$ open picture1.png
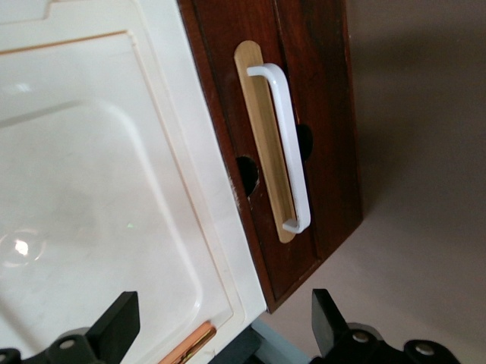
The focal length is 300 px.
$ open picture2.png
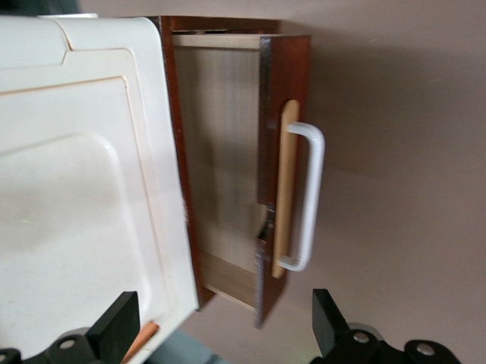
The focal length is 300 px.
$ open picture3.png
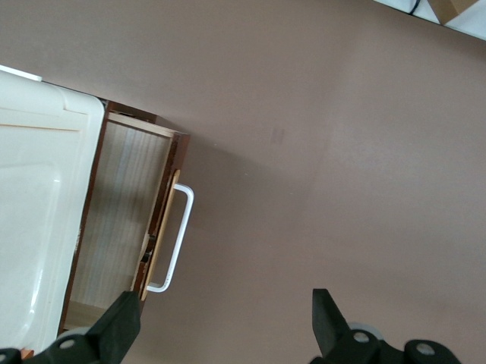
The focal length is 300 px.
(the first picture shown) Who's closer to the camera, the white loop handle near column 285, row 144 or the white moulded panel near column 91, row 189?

The white moulded panel

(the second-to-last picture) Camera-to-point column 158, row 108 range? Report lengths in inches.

10.2 in

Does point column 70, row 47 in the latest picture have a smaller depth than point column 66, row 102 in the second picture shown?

No

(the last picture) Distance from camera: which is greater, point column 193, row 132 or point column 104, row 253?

Point column 193, row 132

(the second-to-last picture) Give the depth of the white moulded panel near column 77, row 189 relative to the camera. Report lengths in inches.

8.6 in

